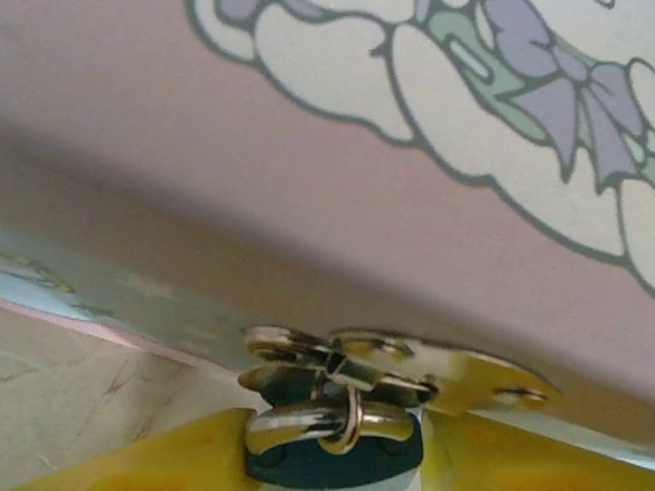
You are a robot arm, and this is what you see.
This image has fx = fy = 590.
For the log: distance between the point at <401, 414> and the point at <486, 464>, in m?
0.012 m.

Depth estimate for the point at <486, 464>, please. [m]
0.071 m.

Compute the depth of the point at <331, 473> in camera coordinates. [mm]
81 mm.

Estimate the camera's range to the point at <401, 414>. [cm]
7.7 cm.

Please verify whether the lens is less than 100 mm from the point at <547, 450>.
Yep.

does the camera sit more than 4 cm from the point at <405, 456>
Yep.

